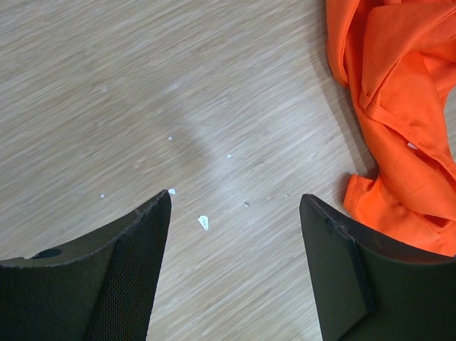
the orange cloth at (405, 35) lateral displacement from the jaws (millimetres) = right by 142
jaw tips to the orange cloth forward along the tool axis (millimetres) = 161
